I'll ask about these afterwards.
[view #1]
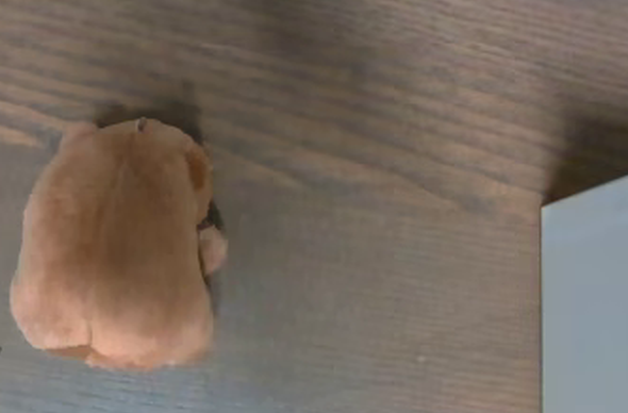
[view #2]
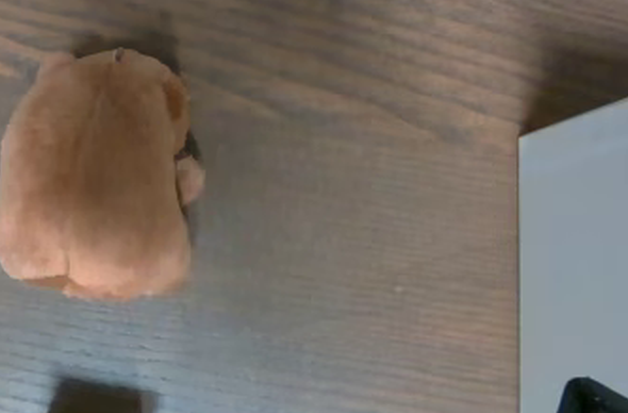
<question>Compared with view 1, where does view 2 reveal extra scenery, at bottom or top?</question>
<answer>Bottom.</answer>
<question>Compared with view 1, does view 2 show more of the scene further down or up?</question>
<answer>Down.</answer>
